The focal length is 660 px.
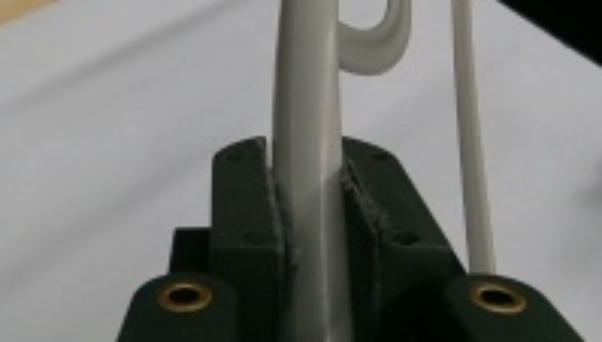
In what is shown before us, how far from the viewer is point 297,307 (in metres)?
0.084

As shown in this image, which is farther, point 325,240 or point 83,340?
point 83,340

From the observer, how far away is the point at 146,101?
0.387 metres

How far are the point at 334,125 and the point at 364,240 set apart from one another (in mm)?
22

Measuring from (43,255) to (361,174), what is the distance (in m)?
0.257

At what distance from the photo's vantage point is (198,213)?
34.9 centimetres

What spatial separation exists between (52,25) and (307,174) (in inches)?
14.31

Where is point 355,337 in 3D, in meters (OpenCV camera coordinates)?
(0.006, 0.020, 0.082)

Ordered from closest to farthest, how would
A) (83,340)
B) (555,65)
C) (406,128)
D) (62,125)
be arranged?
(83,340) < (62,125) < (406,128) < (555,65)

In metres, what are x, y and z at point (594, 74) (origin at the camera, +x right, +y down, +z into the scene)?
(0.223, -0.074, 0.520)

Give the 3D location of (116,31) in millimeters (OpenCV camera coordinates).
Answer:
(-121, -91, 418)

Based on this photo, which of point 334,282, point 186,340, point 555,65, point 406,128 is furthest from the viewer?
point 555,65

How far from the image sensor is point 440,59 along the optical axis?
1.589 feet

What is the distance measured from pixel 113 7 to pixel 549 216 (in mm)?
308

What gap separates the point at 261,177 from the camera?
0.094m

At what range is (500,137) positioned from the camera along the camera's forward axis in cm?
44.8

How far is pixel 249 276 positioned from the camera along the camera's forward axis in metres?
0.077

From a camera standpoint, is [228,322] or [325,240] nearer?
[228,322]

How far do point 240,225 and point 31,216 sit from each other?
0.893 feet

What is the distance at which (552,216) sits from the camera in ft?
1.359

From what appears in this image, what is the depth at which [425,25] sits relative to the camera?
1.655 feet

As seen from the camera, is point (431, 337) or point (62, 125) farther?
point (62, 125)

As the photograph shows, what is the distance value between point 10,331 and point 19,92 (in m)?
0.147
